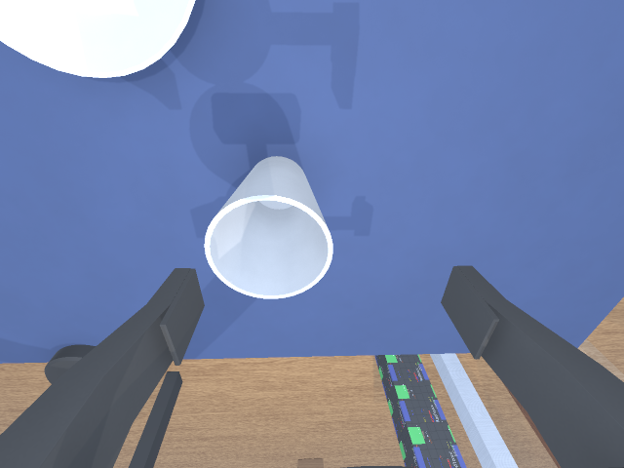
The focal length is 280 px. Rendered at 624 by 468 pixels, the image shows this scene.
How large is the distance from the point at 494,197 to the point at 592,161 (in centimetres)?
8.8

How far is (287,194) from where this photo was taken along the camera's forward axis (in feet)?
0.490

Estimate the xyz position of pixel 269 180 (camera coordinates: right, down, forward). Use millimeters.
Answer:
(-26, -32, 167)

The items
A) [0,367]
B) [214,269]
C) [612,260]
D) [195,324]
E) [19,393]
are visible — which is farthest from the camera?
[19,393]

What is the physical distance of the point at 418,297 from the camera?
1.119ft

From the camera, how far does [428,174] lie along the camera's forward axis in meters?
0.255

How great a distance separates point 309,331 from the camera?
0.364 m

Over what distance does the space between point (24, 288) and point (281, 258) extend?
0.995 ft

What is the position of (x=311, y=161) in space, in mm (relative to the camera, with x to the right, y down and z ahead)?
(0, -64, 242)

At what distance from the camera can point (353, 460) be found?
229.4 centimetres

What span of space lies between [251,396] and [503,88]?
1.903 metres

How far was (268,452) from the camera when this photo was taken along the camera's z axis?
2.120 m

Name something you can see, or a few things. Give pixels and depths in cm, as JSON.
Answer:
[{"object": "cup", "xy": [270, 234], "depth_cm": 23.0}]

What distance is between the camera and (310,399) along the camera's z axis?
5.698ft

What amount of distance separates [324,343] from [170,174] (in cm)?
28.2

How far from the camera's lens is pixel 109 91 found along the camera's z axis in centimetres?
20.5

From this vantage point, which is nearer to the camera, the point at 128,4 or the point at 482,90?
the point at 128,4

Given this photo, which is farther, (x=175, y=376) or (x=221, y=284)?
(x=175, y=376)
